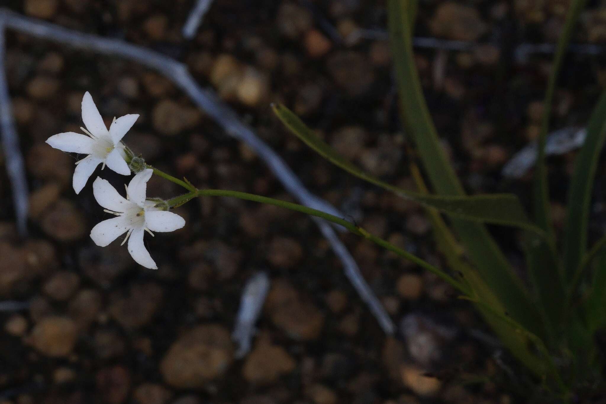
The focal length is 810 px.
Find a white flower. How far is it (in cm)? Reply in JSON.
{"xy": [96, 143], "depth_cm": 15.5}
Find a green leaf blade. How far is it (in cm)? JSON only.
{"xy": [444, 204], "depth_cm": 16.5}
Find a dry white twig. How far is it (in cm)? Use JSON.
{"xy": [249, 312], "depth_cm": 21.7}
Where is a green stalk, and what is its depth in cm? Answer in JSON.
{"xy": [324, 217], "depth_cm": 13.8}
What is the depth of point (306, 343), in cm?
21.5
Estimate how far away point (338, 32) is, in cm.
24.6
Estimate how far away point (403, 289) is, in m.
0.22
